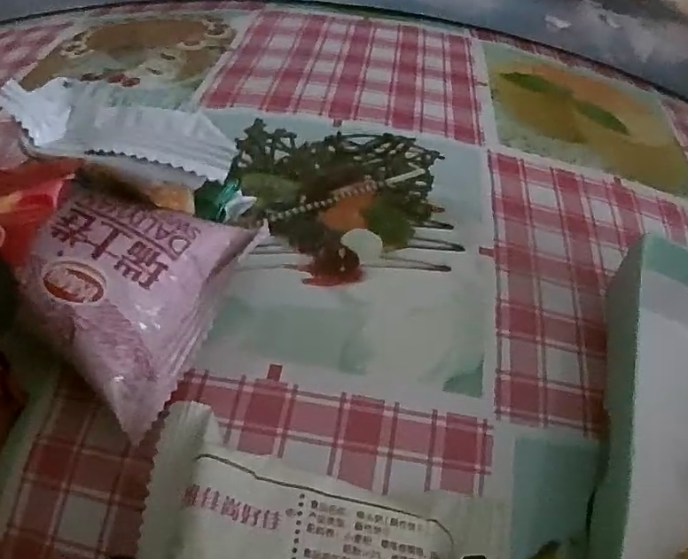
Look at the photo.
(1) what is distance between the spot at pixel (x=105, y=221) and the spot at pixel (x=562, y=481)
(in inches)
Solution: About 5.4 inches
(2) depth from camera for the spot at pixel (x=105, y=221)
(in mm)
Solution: About 129 millimetres
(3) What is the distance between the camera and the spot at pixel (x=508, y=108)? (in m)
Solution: About 0.244 metres
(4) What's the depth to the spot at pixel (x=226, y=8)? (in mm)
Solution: About 304 millimetres
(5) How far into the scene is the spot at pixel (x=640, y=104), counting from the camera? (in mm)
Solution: About 278 millimetres
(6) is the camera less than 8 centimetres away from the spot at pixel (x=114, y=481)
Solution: Nope
